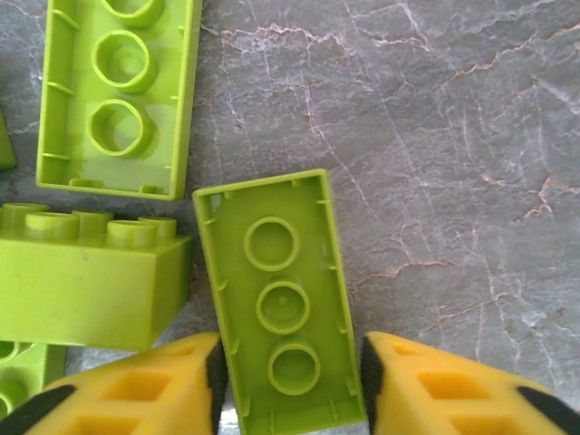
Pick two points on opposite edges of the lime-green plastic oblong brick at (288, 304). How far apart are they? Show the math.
Physical span ≈ 3.2 cm
Opposite edges: (218, 316), (346, 295)
Span in pixels = √((346 − 218)² + (316 − 295)²) = 130 px
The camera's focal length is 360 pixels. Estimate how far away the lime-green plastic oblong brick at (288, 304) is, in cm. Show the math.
Distance = focal length × physical span / span in pixels = 360 × 3.2 / 130 = 8.9 cm
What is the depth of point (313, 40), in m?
0.096
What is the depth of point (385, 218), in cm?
10.0
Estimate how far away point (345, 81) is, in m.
0.097
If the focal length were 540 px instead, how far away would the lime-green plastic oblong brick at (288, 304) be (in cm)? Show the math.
Distance = focal length × physical span / span in pixels = 540 × 3.2 / 130 = 13.3 cm
